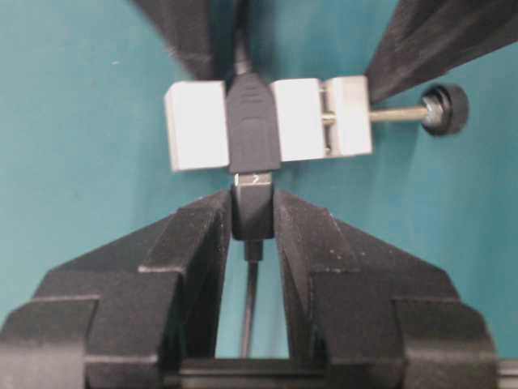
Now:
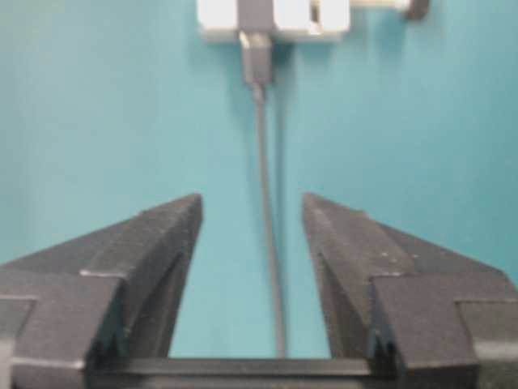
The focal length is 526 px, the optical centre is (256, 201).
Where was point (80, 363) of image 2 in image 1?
on the gripper
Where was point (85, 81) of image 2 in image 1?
out of view
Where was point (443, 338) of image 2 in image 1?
on the gripper
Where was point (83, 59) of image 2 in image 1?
out of view
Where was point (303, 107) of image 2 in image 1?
hidden
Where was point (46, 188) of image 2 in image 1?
out of view
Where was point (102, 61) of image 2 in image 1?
out of view
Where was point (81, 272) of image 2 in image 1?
on the gripper
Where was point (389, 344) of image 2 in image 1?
on the gripper
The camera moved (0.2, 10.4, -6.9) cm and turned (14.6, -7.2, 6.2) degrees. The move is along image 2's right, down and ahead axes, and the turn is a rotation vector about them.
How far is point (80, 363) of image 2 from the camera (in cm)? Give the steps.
In image 1: it moves with the camera, so can't triangulate
Depth by eye ≈ 6.8 cm
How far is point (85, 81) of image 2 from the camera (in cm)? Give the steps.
In image 1: out of view, so can't triangulate
Depth by eye ≈ 25.5 cm
